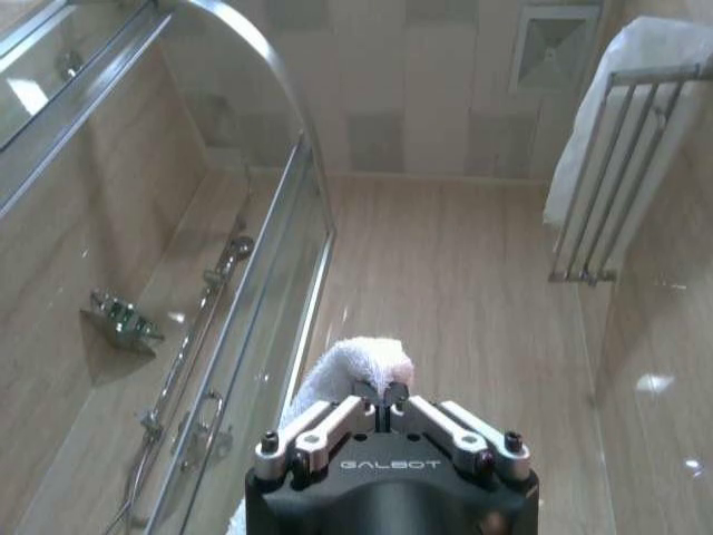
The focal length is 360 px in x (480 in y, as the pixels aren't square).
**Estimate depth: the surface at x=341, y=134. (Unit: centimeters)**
183.7 cm.

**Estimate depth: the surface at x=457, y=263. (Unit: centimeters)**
163.4 cm.

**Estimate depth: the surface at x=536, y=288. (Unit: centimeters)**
153.0 cm.

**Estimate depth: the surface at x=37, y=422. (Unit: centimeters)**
129.8 cm.

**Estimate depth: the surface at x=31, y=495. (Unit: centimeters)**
129.1 cm.

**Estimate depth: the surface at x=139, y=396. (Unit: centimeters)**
147.4 cm.

